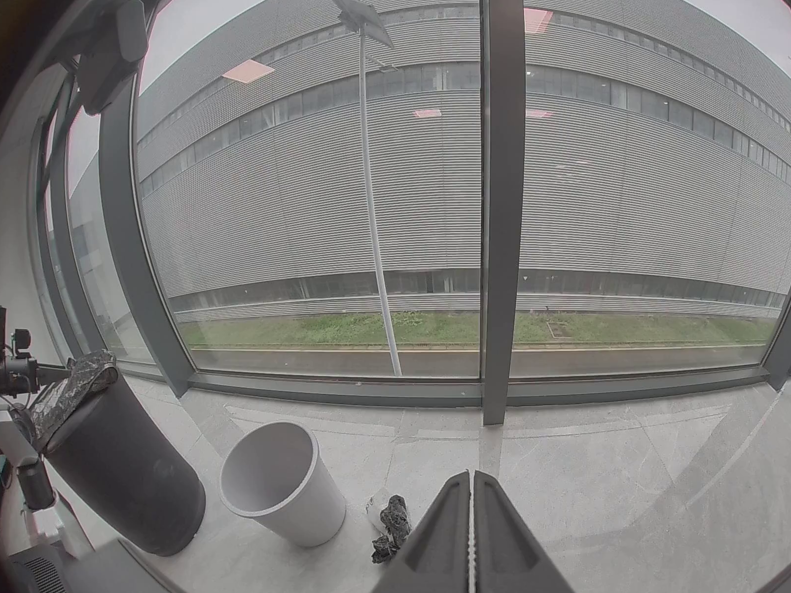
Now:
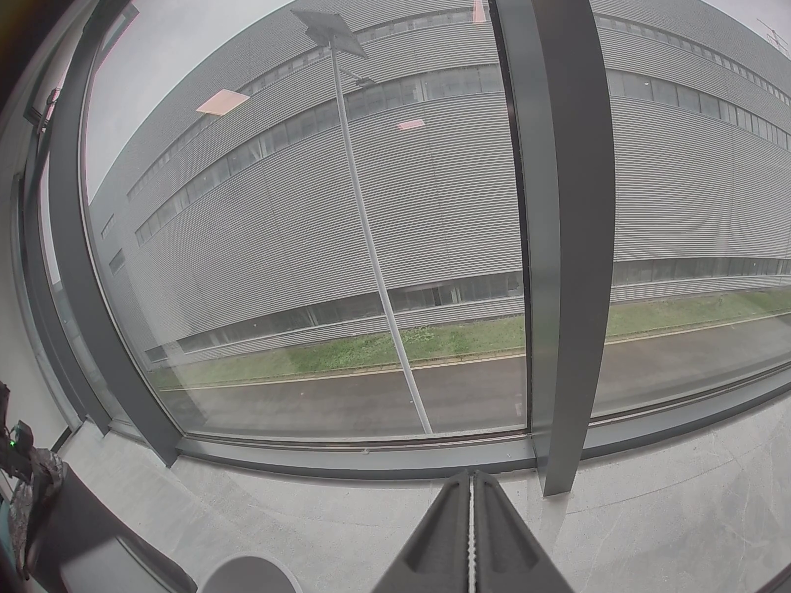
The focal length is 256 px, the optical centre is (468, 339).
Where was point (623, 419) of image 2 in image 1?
[553, 382]
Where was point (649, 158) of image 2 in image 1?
[575, 195]
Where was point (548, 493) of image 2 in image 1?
[486, 423]
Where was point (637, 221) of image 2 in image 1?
[562, 236]
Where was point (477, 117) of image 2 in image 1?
[460, 162]
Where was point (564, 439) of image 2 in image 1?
[496, 380]
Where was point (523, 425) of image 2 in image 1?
[476, 376]
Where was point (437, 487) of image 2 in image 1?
[406, 414]
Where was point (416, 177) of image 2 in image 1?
[418, 195]
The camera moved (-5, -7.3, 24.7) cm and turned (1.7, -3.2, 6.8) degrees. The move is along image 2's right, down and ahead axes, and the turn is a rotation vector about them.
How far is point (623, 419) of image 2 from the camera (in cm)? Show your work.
In image 1: (553, 382)
Lens distortion: too large to triangulate
Depth by eye ≈ 59.5 cm
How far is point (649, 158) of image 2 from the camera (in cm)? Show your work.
In image 1: (575, 195)
Lens distortion: too large to triangulate
Depth by eye ≈ 32.7 cm
